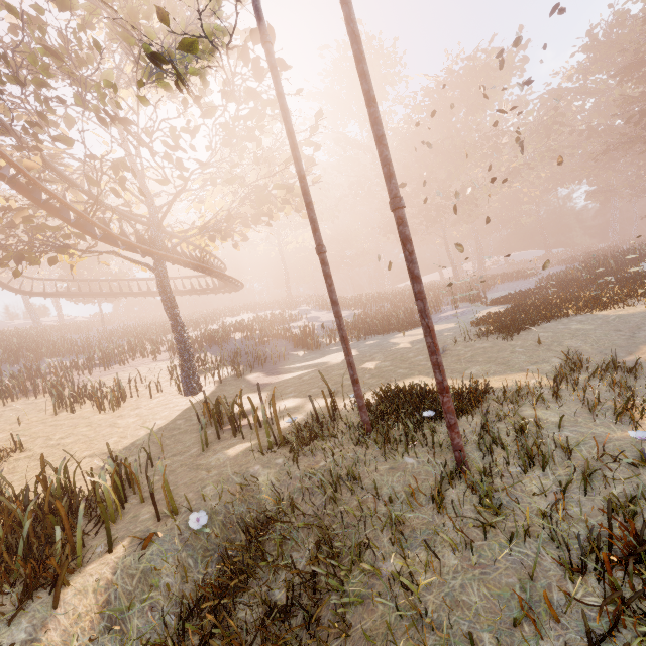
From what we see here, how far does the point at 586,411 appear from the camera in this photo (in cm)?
560

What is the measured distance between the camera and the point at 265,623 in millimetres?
3668

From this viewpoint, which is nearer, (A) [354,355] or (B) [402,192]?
(A) [354,355]

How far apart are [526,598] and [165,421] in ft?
39.6

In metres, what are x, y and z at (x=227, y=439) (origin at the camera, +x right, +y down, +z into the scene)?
(-2.59, 3.17, 8.78)

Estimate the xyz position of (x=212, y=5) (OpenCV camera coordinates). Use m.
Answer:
(-4.92, -14.13, 14.38)

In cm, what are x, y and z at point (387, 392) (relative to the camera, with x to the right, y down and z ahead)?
(161, 174, 813)

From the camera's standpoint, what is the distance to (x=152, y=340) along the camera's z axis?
25.2 meters

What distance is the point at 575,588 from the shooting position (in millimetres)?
2523

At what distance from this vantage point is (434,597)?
3029 mm

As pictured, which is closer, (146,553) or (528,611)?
(528,611)

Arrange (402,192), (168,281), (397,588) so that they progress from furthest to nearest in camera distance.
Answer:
(402,192) → (168,281) → (397,588)

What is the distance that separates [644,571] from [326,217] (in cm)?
4925

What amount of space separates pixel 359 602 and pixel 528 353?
8749 mm

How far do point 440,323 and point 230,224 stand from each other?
1356 cm

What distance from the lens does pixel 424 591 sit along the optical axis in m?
3.11

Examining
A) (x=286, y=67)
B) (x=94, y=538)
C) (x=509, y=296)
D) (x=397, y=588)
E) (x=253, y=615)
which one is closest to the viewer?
(x=397, y=588)

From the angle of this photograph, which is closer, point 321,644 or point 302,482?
point 321,644

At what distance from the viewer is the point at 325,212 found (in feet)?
158

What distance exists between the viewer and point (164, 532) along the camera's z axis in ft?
16.5

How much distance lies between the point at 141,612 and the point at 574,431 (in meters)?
6.65

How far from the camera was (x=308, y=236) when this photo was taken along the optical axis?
55.7m

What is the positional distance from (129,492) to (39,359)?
2708 cm
